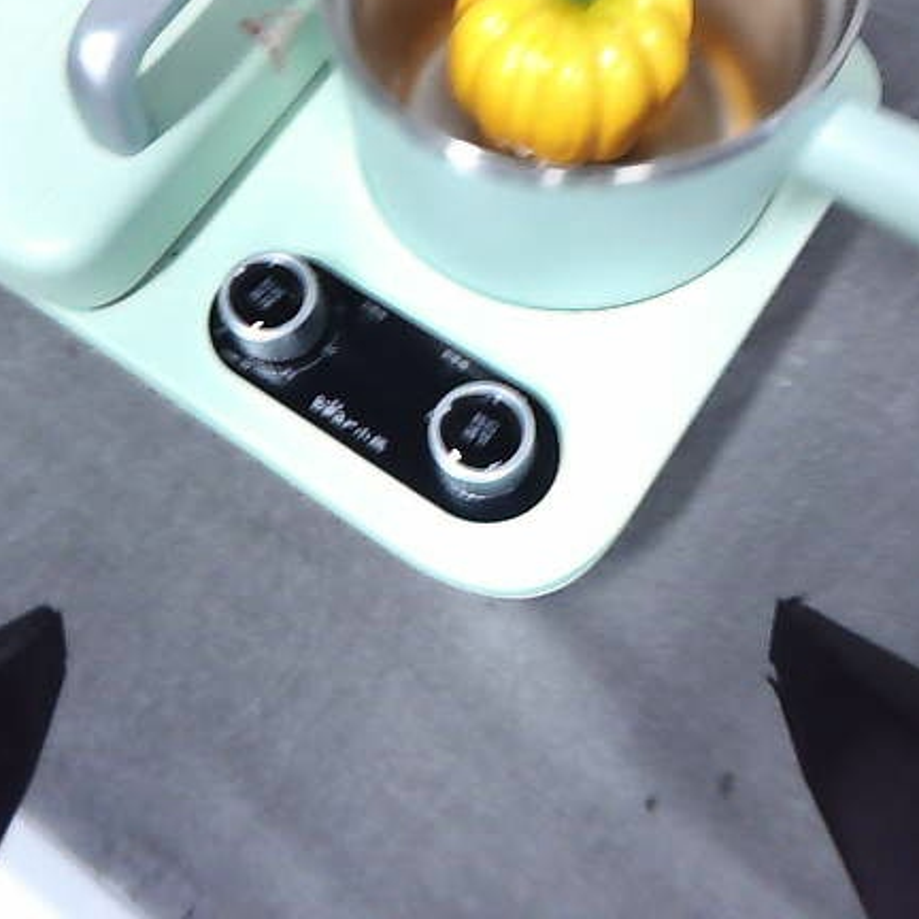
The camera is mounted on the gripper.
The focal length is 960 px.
1. Down or up in the picture: which way must the open steamer near (613,196) go to end up at the pumpkin near (571,39)?
Up
2. If the camera stays put, does the open steamer near (613,196) need to go right or left to end up horizontally centred?
Left
3. In the camera image, which side of the pumpkin near (571,39) is the gripper on: left or right?
Left
